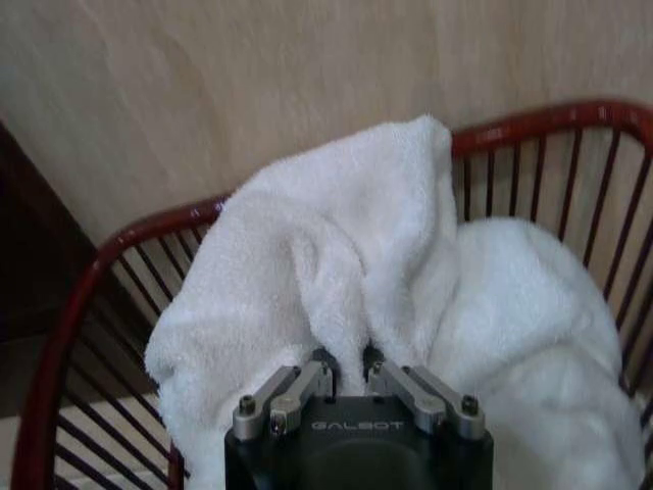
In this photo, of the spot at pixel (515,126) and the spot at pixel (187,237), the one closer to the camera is the spot at pixel (515,126).
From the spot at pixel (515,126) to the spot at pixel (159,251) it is 11 inches.
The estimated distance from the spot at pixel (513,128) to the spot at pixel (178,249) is 10 inches.
